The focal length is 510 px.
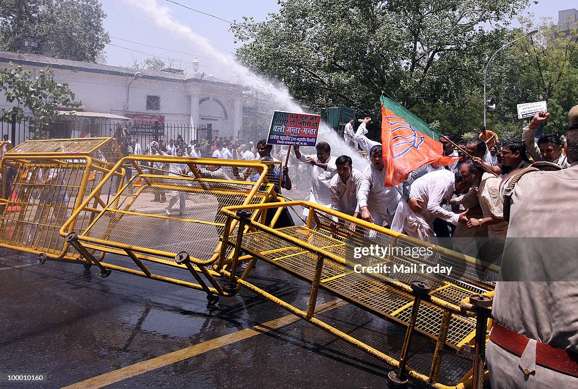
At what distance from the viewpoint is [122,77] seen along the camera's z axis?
26058 millimetres

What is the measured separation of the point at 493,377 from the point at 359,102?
1601 cm

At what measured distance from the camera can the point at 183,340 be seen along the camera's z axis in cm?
427

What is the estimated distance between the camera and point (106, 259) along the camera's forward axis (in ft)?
23.3

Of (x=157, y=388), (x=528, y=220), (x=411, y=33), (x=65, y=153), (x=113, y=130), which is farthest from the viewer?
(x=113, y=130)

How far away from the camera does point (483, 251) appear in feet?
16.1

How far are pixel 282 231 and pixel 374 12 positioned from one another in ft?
43.7

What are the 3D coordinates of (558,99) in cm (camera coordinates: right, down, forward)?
(1483, -520, 2810)

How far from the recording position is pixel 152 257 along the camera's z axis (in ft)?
16.8

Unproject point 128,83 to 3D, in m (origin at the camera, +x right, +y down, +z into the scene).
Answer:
(-8.21, -5.69, 26.17)

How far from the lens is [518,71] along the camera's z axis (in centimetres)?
2837

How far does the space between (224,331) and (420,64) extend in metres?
15.0

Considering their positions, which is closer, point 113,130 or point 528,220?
point 528,220

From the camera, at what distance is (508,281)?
2018 millimetres

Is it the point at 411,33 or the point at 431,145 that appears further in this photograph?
the point at 411,33

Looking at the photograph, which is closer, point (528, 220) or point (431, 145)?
point (528, 220)

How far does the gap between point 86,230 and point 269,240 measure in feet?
6.98

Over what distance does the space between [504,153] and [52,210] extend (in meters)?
5.48

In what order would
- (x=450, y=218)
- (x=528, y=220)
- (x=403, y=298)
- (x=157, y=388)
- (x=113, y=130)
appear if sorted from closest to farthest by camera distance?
(x=528, y=220)
(x=157, y=388)
(x=403, y=298)
(x=450, y=218)
(x=113, y=130)

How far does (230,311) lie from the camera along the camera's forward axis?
498 cm

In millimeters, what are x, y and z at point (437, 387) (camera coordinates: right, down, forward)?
(872, 1131, 3000)

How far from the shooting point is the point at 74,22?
95.0 feet

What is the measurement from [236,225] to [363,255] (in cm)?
134
